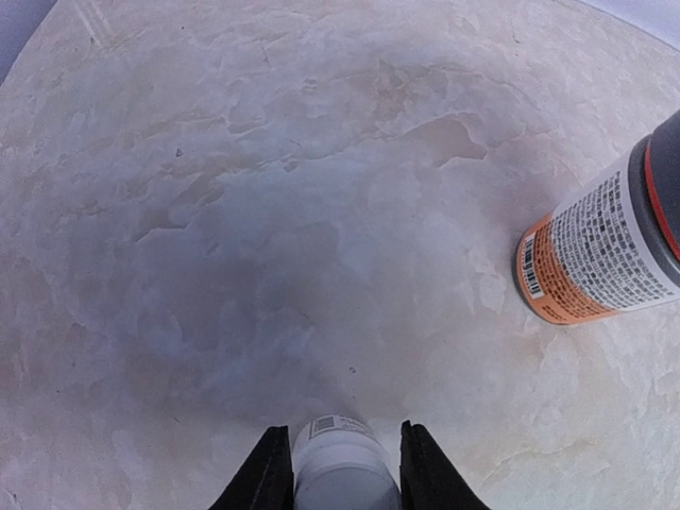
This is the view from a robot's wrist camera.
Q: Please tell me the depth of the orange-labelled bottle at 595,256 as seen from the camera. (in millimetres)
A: Depth: 102 mm.
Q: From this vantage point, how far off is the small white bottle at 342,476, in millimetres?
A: Its depth is about 81 mm.
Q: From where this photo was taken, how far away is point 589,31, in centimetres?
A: Somewhere near 22.2 cm.
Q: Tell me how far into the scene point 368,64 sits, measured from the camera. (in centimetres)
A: 19.3 cm or so.
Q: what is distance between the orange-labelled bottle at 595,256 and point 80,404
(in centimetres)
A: Roughly 21.8 cm.
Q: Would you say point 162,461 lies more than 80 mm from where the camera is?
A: Yep
